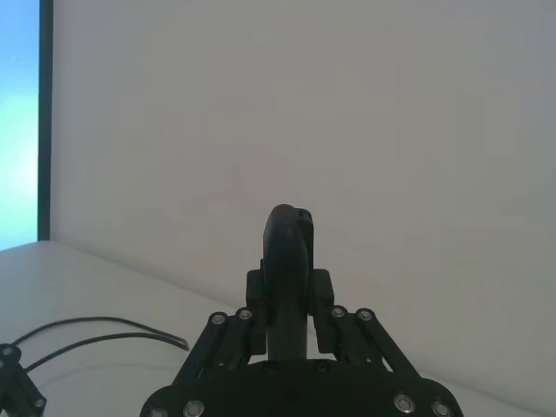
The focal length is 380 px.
**Question:** So how far away from us is point (408, 285) in this picture?
Options: 123 mm | 59 mm | 538 mm | 257 mm
**Answer:** 538 mm

**Question:** Estimate the distance between the camera and point (411, 206).
Options: 512 mm | 1106 mm | 2391 mm | 5170 mm
**Answer:** 512 mm

**Question:** How far is point (408, 285) from point (187, 103)?
Options: 213 mm | 435 mm | 888 mm | 1814 mm
**Answer:** 435 mm

**Question:** Give the depth of point (187, 103) relative to the camera.
Options: 601 mm | 352 mm
**Answer:** 601 mm

